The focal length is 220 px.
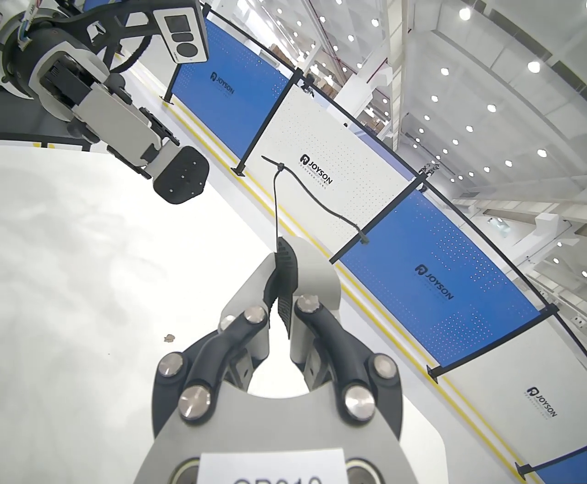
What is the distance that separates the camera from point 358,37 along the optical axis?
4.638 meters

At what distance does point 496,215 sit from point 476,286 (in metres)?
5.674

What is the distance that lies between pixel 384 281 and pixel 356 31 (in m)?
5.460

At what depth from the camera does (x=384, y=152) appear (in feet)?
5.441

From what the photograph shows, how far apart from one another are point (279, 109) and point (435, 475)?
2107 mm

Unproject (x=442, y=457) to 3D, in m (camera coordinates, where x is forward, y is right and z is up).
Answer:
(0.436, 0.323, -0.457)

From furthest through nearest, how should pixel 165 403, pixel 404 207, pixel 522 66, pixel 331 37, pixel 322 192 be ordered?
pixel 331 37 → pixel 522 66 → pixel 322 192 → pixel 404 207 → pixel 165 403

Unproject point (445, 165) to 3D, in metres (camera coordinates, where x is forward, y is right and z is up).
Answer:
(6.332, 4.526, 2.075)

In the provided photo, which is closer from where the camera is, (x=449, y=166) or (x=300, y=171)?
(x=300, y=171)

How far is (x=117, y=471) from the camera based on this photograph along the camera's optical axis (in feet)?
0.589

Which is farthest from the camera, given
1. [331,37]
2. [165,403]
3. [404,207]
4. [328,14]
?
[331,37]

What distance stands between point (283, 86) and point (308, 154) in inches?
20.71

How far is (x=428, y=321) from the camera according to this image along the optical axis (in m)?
1.823

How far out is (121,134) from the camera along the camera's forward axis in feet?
0.573

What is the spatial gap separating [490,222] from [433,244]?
223.66 inches

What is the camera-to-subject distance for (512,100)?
12.524 ft

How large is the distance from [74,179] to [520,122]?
652.0 centimetres

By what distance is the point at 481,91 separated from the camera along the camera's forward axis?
4167mm

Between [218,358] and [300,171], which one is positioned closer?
[218,358]

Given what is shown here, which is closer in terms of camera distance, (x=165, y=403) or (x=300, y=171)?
(x=165, y=403)

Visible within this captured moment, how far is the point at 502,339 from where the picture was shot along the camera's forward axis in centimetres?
161.1

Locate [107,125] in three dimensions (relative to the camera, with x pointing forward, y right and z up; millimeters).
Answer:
(168, -139, 87)

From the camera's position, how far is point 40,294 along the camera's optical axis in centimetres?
23.1
